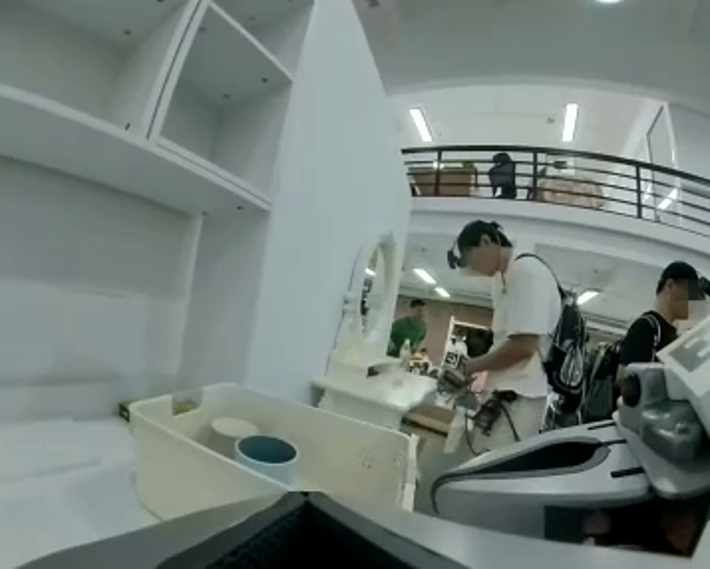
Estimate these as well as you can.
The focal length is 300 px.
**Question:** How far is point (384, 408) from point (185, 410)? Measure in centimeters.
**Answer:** 96.8cm

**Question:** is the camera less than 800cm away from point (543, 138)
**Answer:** yes

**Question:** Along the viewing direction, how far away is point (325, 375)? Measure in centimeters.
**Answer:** 140.1cm

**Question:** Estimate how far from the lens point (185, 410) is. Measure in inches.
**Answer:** 15.7in

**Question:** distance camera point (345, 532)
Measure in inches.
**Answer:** 2.8in

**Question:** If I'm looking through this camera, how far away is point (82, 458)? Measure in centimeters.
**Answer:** 30.6cm

